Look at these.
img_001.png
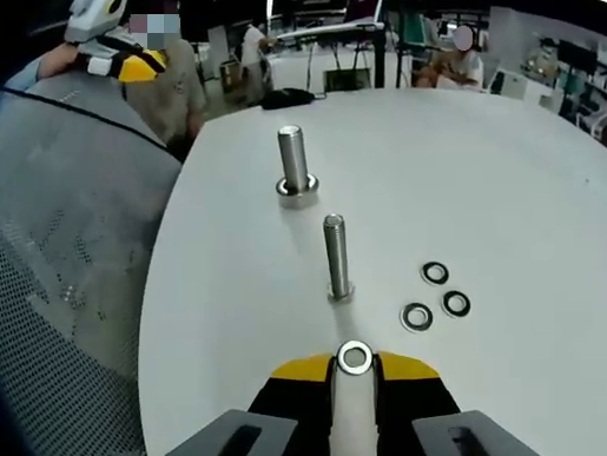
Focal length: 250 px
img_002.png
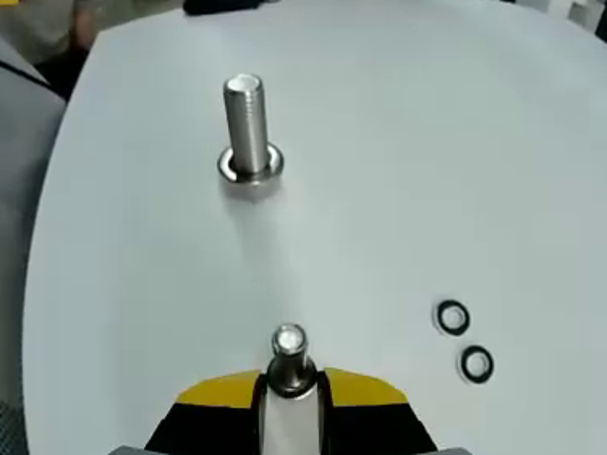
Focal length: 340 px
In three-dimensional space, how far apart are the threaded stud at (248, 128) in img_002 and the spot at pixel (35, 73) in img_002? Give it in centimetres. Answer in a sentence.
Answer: The vector from the threaded stud at (248, 128) in img_002 to the spot at pixel (35, 73) in img_002 has a length of 26.9 cm.
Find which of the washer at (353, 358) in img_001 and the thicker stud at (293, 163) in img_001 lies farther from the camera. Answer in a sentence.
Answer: For the washer at (353, 358) in img_001 versus the thicker stud at (293, 163) in img_001, the deeper object is the thicker stud.
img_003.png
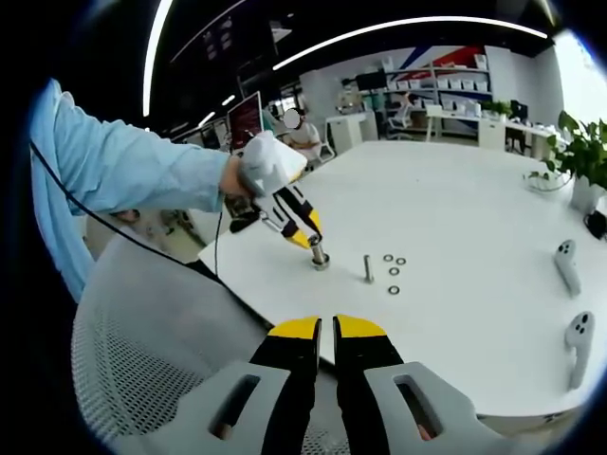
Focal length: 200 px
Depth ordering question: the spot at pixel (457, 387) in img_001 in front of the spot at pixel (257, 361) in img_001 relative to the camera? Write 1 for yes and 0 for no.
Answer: 1
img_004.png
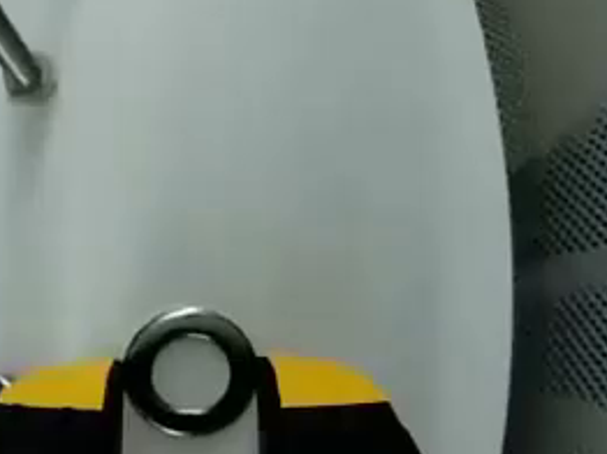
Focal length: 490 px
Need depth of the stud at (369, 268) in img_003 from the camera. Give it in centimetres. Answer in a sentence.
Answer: The distance between the lens and the stud at (369, 268) in img_003 is 32.0 cm.
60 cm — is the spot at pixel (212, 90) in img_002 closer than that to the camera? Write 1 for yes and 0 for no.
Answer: 1
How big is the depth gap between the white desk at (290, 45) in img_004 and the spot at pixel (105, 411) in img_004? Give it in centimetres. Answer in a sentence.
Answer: Along the optical axis, the white desk at (290, 45) in img_004 lies beyond the spot at pixel (105, 411) in img_004 by 6.6 cm.
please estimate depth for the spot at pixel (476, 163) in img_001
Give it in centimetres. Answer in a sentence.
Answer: The camera sees the spot at pixel (476, 163) in img_001 at a depth of 24.2 cm.
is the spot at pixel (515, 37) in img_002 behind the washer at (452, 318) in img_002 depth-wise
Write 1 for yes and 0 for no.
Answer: 1
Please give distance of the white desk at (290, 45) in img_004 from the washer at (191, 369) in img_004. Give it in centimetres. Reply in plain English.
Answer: Straight-line distance, the white desk at (290, 45) in img_004 to the washer at (191, 369) in img_004: 10.3 cm.
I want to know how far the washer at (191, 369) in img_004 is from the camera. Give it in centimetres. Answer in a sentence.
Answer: The washer at (191, 369) in img_004 lies at roughly 13.0 cm from the camera.
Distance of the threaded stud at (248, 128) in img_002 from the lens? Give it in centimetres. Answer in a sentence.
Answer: By my estimate, the threaded stud at (248, 128) in img_002 is 16.2 cm from the camera.
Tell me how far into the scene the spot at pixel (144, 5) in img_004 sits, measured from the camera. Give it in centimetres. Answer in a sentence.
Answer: The picture puts the spot at pixel (144, 5) in img_004 at a depth of 14.2 cm.
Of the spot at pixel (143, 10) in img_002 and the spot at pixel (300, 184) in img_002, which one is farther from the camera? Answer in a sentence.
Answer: In terms of distance to the camera, between the spot at pixel (300, 184) in img_002 and the spot at pixel (143, 10) in img_002 the larger belongs to the spot at pixel (143, 10) in img_002.
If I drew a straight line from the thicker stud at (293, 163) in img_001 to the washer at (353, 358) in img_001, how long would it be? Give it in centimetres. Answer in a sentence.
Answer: Measured in 3D, the distance from the thicker stud at (293, 163) in img_001 to the washer at (353, 358) in img_001 is 14.6 cm.
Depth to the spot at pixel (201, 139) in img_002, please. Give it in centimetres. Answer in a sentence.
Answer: The estimated depth of the spot at pixel (201, 139) in img_002 from the camera is 22.7 cm.
